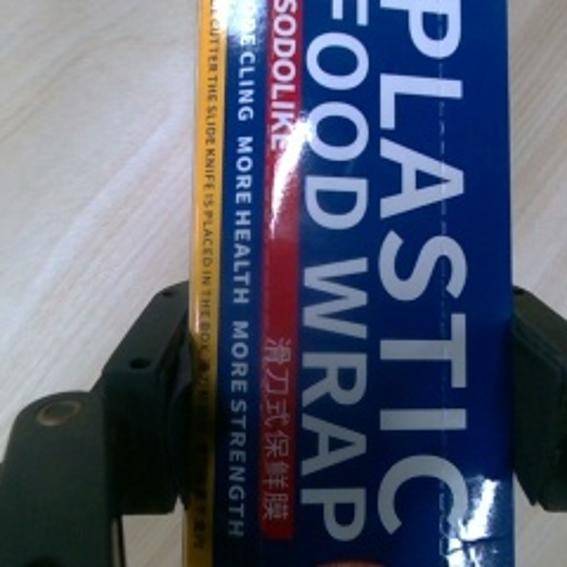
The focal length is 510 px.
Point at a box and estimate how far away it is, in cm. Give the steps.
Location: (353, 258)
Edges: (192, 283), (509, 283)
Size in the image = 509 − 192 = 317 px
Real size ≈ 5.3 cm
Distance = focal length × real size ÷ size in the image = 510 × 5.3 ÷ 317 = 8.5 cm
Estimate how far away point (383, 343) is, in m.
0.084
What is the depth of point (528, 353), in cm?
8.1
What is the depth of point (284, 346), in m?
0.083
